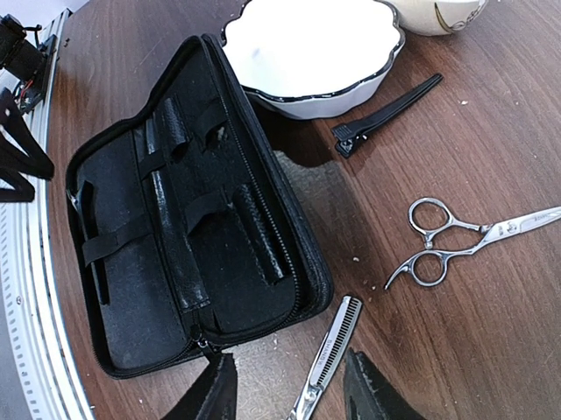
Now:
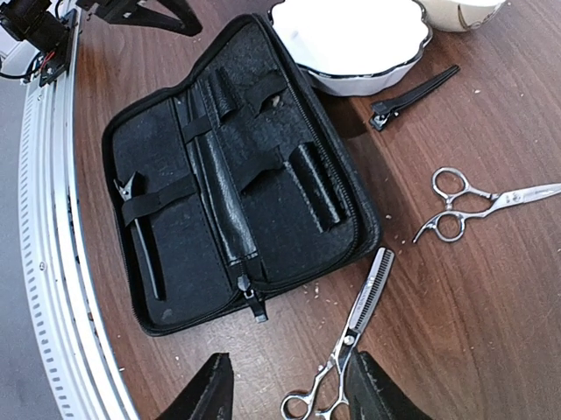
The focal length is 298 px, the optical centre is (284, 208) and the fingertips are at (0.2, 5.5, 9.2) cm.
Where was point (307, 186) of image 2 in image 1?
[250, 233]
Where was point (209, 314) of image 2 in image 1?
[165, 361]
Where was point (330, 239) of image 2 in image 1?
[275, 295]
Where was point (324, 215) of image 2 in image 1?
[268, 268]
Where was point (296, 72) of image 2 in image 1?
[240, 99]
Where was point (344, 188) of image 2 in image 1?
[286, 238]
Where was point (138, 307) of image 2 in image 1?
[98, 350]
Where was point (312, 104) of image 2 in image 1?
[254, 137]
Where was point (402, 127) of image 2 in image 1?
[374, 151]
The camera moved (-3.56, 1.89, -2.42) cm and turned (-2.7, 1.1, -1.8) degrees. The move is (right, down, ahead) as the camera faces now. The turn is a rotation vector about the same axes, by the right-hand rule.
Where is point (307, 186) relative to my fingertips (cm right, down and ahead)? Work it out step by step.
Match in image 1: (250, 233)
Lens distortion: small
Corrected for the turn = (250, 233) rotated by (2.7, -1.1, 1.8) degrees = (244, 218)
Disparity in x = 244 - 307 = -63 px
Pixels from centre = 244 - 284 = -40 px
Depth = (focal length · move right - pixels from centre · move ahead) / disparity = (298 · (-3.56) - (-40) · (-2.42)) / (-63) = (-1060.88 - 96.8) / (-63) = -1157.68 / (-63) = 18.4 cm
Right of the camera = (x - centre x) · depth / focal length = (307 - 284) · 18.4 / 298 = 1.4 cm
Down from the camera = (y - centre y) · depth / focal length = (186 - 208) · 18.4 / 298 = -1.4 cm
From the fingertips = (right, down, depth) - fingertips = (1.4, -1.4, 18.4) - (0.2, 5.5, 9.2) = (1.2, -6.9, 9.2) cm
Between the fingers? no
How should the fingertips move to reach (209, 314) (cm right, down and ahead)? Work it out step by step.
Match in image 1: (165, 361)
Lens distortion: too large to triangulate
Depth by eye ≈ 21.0 cm
Right of the camera ≈ -5.7 cm
Down from the camera ≈ 8.0 cm
From the fingertips = (right, down, depth) - fingertips = (-5.7, 8.0, 21.0) - (0.2, 5.5, 9.2) = (-5.9, 2.5, 11.8) cm
Between the fingers? no
